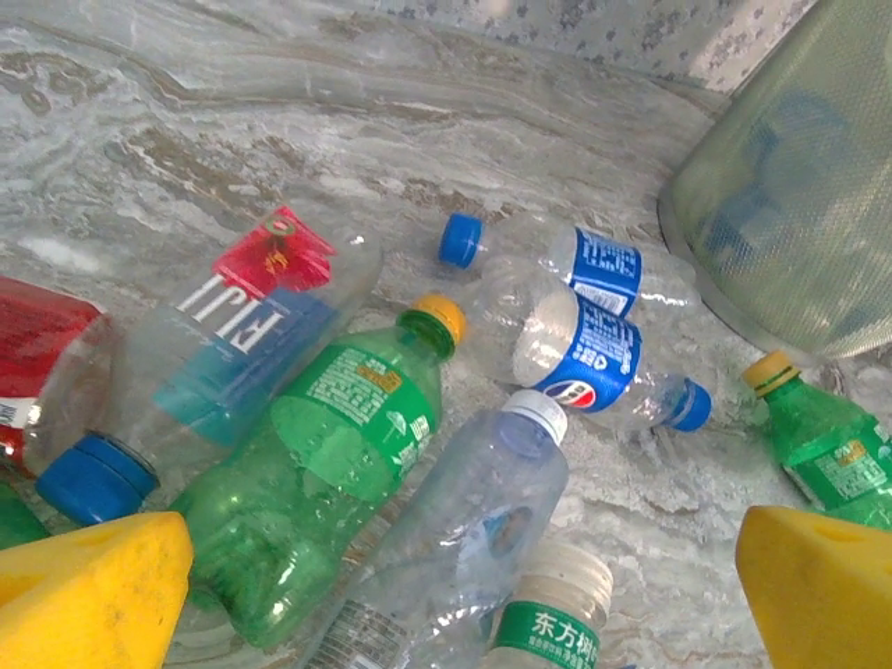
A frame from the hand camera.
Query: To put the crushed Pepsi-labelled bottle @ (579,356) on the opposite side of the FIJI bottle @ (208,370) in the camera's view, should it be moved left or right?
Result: left
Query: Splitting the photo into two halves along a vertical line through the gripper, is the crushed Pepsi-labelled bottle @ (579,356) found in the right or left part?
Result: right
